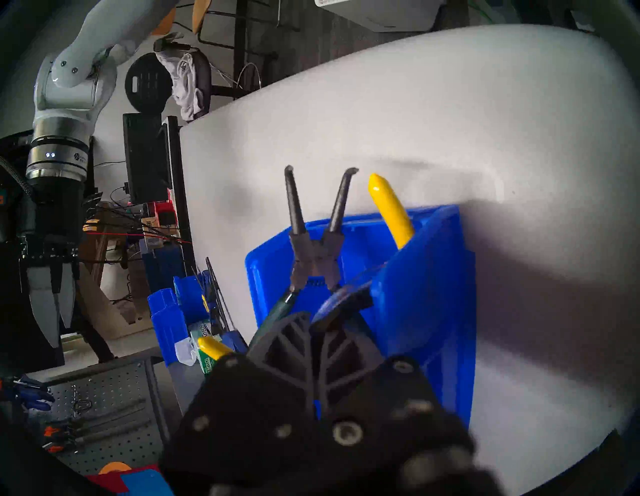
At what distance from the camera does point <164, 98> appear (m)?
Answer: About 1.519 m
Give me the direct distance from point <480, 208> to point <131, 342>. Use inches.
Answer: About 46.0 in
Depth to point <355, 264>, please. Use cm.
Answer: About 17.7 cm
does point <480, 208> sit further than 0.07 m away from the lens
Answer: Yes
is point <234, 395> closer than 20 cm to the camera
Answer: Yes
